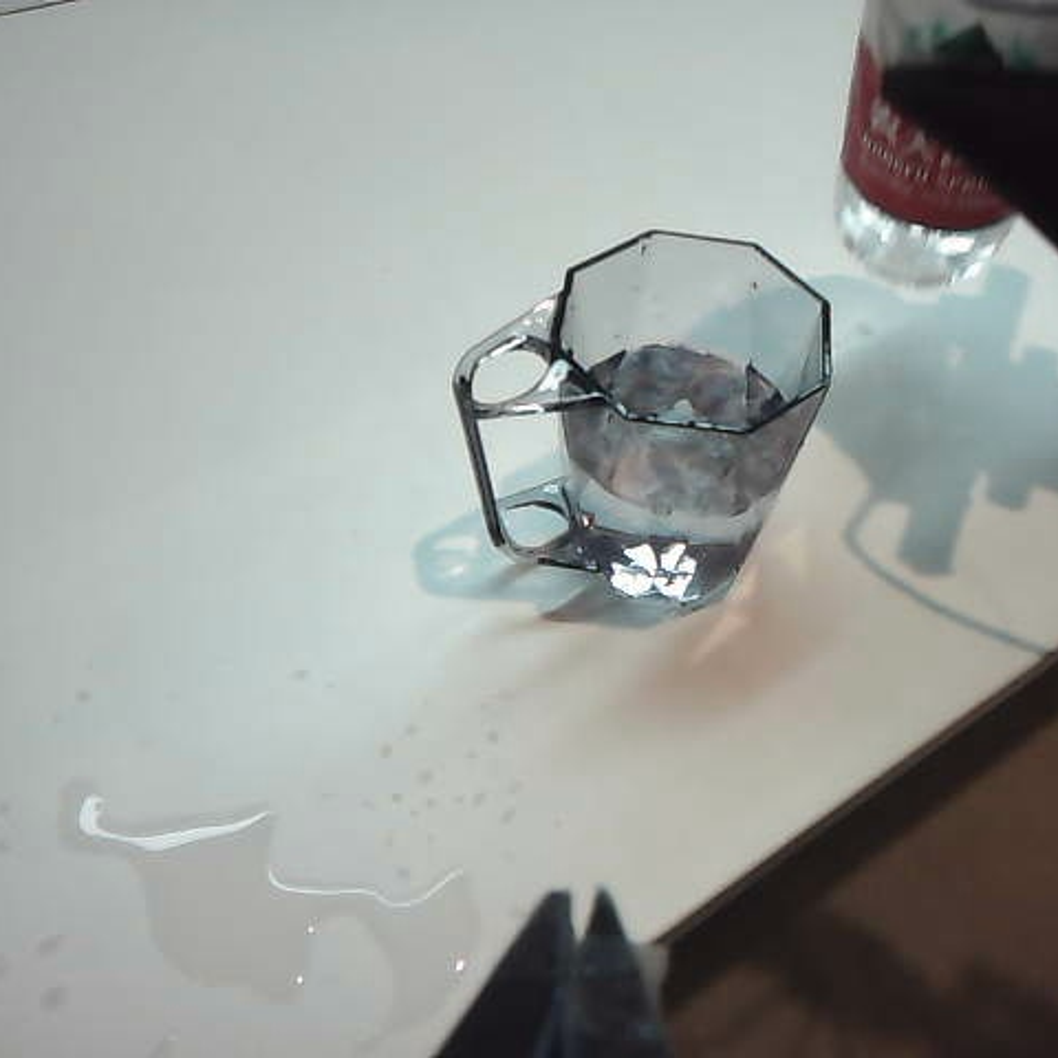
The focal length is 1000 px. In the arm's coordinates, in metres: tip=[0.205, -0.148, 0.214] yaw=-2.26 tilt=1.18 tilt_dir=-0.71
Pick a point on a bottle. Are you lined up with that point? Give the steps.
Bottle: pixel (911, 166)
Going straight down, the gripper lands: below the image
Offset right in the image ≈ 0.086 m
Offset up in the image ≈ 0.267 m
Image right, in the arm's axes = (cos(yaw), sin(yaw)) = (cos(-2.26), sin(-2.26)) = (-0.636, -0.772)
Image up, in the arm's axes = (-sin(yaw), cos(yaw)) = (0.772, -0.636)
Move = offset right · image right + offset up · image up = 0.086 · (-0.636, -0.772) + 0.267 · (0.772, -0.636) = (0.151, -0.236) m
New position = tip + move = (0.205, -0.148) + (0.151, -0.236) = (0.356, -0.384) m
Distance to move = √(0.151² + (-0.236)²) = 0.280 m
Lined up (within 0.02 m)? 0.280 ≥ 0.02, so no
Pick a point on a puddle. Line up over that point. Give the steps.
Puddle: pixel (263, 904)
Going straight down, the gripper lands: below the image
Offset right in the image ≈ -0.094 m
Offset up in the image ≈ 0.062 m
Image right, in the arm's axes = (cos(yaw), sin(yaw)) = (cos(-2.26), sin(-2.26)) = (-0.636, -0.772)
Image up, in the arm's axes = (-sin(yaw), cos(yaw)) = (0.772, -0.636)
Move = offset right · image right + offset up · image up = -0.094 · (-0.636, -0.772) + 0.062 · (0.772, -0.636) = (0.108, 0.033) m
New position = tip + move = (0.205, -0.148) + (0.108, 0.033) = (0.313, -0.115) m
Distance to move = √(0.108² + 0.033²) = 0.113 m
Lined up before moving (within 0.02 m)? 0.113 ≥ 0.02, so no
